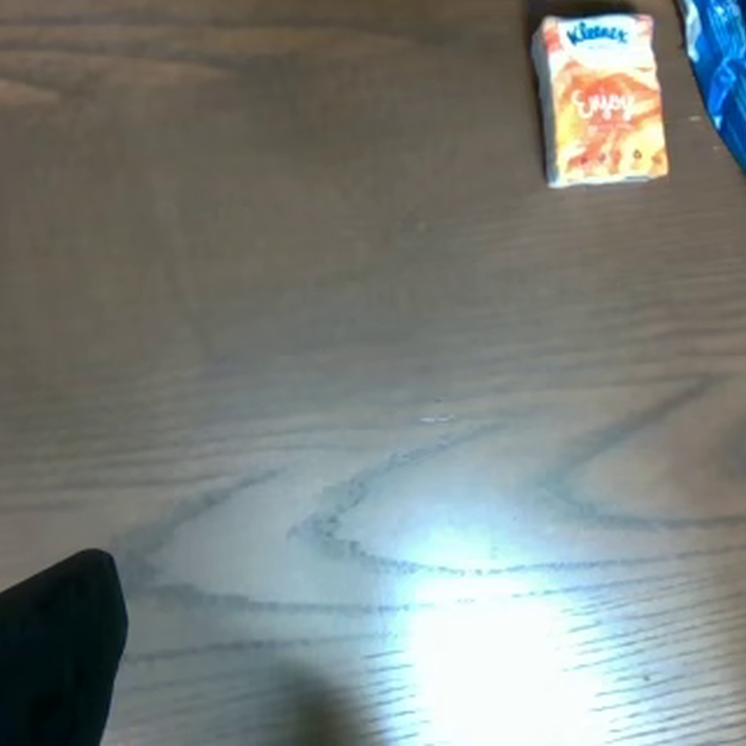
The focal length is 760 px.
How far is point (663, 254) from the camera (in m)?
0.38
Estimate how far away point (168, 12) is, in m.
0.34
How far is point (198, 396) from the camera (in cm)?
34.4
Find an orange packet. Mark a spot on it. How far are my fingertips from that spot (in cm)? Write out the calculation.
Where the fingertips would meet: at (468, 596), depth ≈ 9.5 cm
Orange packet: at (593, 49), depth ≈ 33.9 cm
Ahead = object depth − fingertip depth = 33.9 − 9.5 = 24.4 cm
Right of the fingertips ≈ 5.4 cm
Down from the fingertips ≈ -16.0 cm
Distance = √(ahead² + right² + down²) = √(24.4² + 5.4² + (-16.0)²) = 29.7 cm
